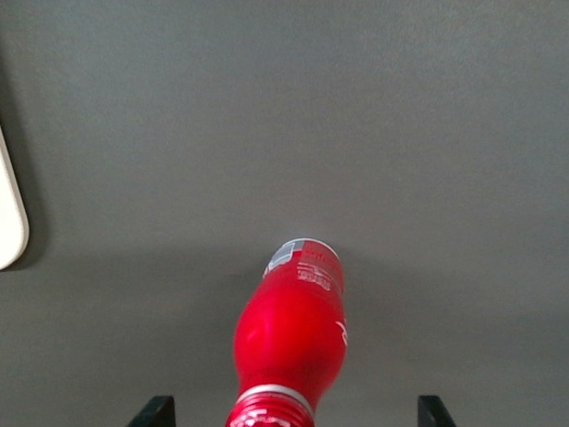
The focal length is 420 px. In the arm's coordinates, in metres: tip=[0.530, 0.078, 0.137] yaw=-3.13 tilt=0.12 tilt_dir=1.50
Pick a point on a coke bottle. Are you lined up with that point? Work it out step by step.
Coke bottle: pixel (289, 347)
Going straight down, the gripper lands at: (291, 404)
Offset right in the image: about 0.000 m
Offset up in the image: about 0.024 m
Image right, in the arm's axes = (cos(yaw), sin(yaw)) = (cos(-3.13), sin(-3.13)) = (-1.000, -0.012)
Image up, in the arm's axes = (-sin(yaw), cos(yaw)) = (0.012, -1.000)
Move = offset right * image right + offset up * image up = 0.000 * (-1.000, -0.012) + 0.024 * (0.012, -1.000) = (0.000, -0.024) m
New position = tip + move = (0.530, 0.078) + (0.000, -0.024) = (0.530, 0.054) m
Distance to move = sqrt(0.000^2 + (-0.024)^2) = 0.024 m
Lined up (within 0.02 m)? 0.024 >= 0.02, so no
